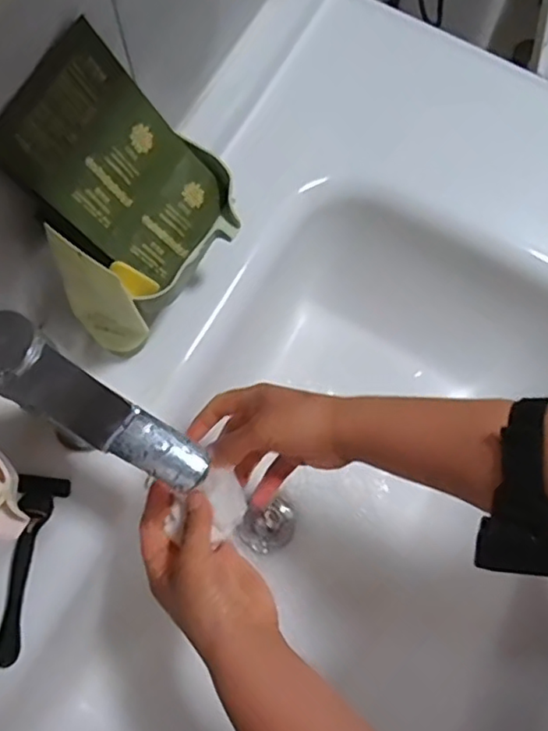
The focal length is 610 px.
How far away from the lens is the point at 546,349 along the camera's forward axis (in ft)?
1.973

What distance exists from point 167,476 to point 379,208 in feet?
1.121

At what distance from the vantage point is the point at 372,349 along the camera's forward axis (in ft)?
2.183

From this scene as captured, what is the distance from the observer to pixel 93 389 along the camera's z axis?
0.313m

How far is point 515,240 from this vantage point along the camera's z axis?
2.619 feet

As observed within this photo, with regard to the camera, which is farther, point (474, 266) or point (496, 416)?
point (474, 266)

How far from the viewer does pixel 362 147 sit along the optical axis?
77.7cm

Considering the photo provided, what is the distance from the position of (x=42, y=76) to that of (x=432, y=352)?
17.64 inches

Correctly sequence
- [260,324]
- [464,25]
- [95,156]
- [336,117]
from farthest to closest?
[464,25] > [336,117] > [260,324] > [95,156]

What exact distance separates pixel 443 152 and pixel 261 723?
0.649m

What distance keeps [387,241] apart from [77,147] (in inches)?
12.47

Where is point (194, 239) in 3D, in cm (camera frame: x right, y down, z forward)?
(-5.9, -9.4, 45.9)

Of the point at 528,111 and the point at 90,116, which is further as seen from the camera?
the point at 528,111

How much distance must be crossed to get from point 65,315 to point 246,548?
11.41 inches

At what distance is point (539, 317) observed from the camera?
1.928ft

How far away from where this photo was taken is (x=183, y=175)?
44.5 centimetres

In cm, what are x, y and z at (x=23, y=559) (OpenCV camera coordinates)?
(-18.9, 14.7, 46.0)

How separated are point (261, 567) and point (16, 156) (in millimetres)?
436

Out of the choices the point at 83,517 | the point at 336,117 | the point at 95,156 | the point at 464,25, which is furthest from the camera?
the point at 464,25

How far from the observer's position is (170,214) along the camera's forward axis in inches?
17.46

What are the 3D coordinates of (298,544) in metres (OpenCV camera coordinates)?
(0.025, 0.185, 0.622)

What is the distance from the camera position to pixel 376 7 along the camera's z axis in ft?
2.105

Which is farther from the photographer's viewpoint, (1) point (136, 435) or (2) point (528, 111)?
(2) point (528, 111)
